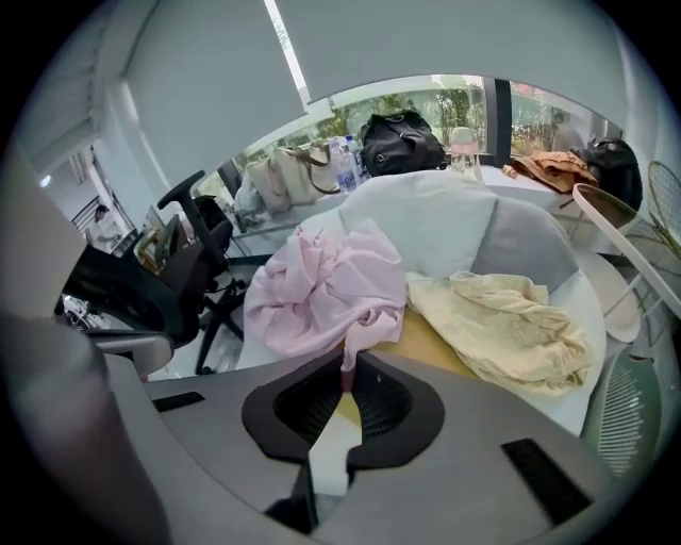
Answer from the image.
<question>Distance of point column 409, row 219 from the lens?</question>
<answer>0.428 m</answer>
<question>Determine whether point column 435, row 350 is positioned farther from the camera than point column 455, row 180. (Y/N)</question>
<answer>N</answer>
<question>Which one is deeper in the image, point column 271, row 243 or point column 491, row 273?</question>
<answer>Point column 271, row 243</answer>
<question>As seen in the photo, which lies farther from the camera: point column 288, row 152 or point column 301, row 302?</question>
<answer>Point column 288, row 152</answer>
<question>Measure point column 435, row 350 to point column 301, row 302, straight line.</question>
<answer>0.292 m</answer>
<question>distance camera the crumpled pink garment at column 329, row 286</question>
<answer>0.346 m</answer>
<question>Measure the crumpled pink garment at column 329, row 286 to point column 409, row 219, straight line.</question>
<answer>0.292 m</answer>
